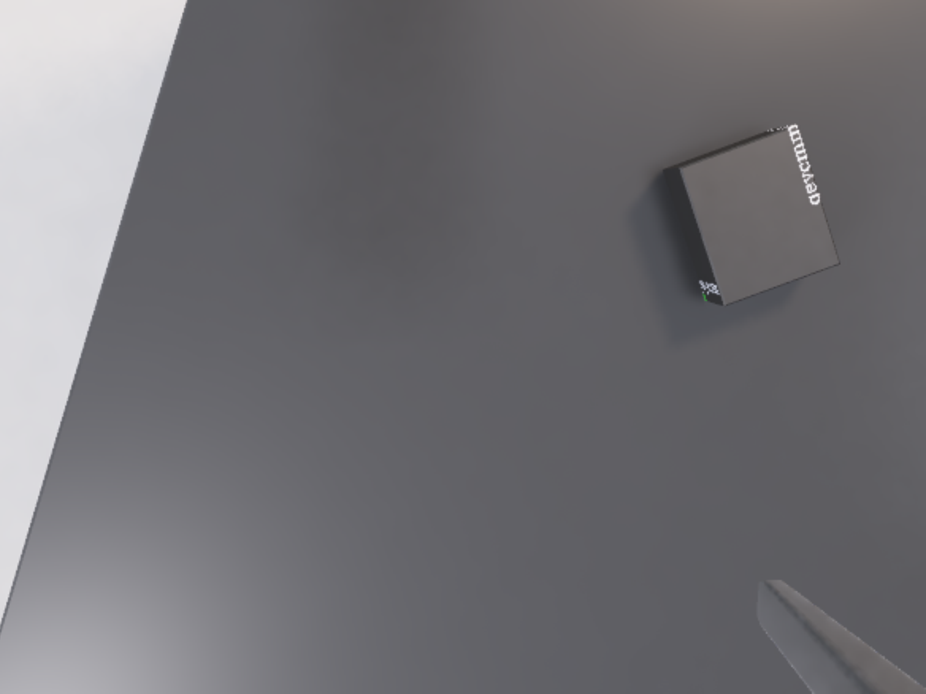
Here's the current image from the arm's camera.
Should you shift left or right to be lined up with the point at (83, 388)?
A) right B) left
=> B
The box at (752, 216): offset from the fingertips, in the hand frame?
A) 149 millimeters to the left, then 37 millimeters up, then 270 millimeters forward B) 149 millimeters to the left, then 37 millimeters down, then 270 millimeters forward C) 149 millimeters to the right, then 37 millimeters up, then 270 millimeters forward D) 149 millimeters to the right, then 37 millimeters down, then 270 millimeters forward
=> C
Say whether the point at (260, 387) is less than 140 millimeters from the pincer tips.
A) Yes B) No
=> B
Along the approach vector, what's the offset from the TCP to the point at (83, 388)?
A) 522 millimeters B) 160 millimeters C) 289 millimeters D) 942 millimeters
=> C
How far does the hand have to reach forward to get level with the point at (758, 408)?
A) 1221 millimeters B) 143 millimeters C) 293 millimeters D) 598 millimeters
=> C
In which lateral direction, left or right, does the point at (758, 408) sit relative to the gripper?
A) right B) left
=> A
